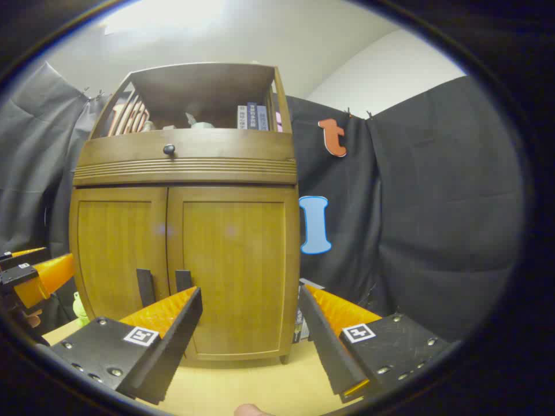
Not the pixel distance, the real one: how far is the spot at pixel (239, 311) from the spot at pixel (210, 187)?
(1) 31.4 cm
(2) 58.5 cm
1
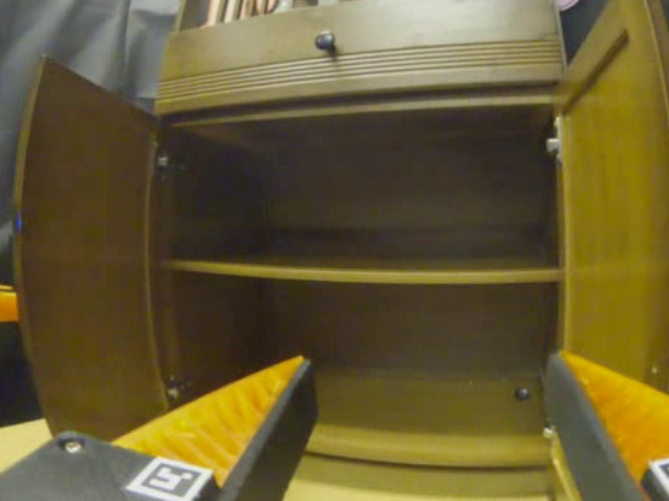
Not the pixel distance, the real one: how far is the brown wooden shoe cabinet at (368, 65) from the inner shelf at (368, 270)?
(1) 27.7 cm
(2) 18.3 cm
1
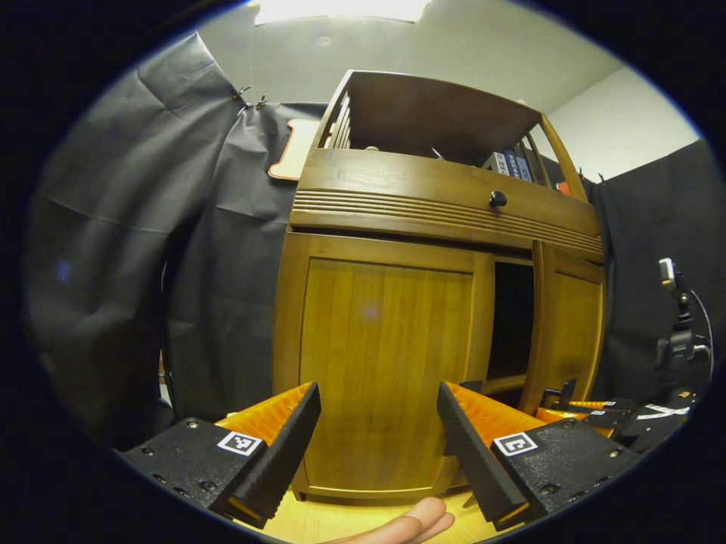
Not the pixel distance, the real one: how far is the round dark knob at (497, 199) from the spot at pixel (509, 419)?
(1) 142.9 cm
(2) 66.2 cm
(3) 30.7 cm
3
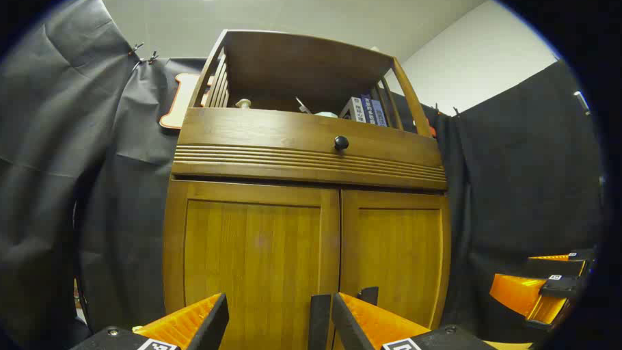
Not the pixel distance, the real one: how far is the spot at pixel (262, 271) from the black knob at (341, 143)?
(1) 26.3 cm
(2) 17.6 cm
1
